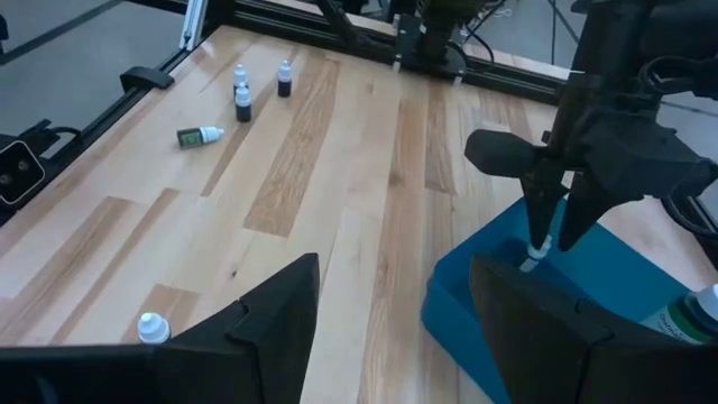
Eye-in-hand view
The spot at <360, 320> is how far from the camera (inches)? Reply in plain English. Around 12.1 inches.
As seen in the photo, which lies farther from the camera: the spot at <468, 367> or the spot at <478, 112>? Reply in plain English. The spot at <478, 112> is further.
How far apart are the spot at <230, 34> and the spot at <435, 293> in real space, point to point (inches)? Reply in plain English. About 21.6 inches.
How far is the spot at <435, 293> from me, looking through this camera (inches)? Reply in plain English. Depth: 11.0 inches.
What is the distance between the camera and the spot at <512, 274> (inches)? Reply in plain English. It's about 3.5 inches away.
In this picture, how far from the camera is the spot at <230, 34> (inches)? Reply in plain English. I'd estimate 23.7 inches.
Looking at this photo, what's the depth of the spot at <270, 159> (inches)? Reply in plain English. Maybe 16.4 inches.
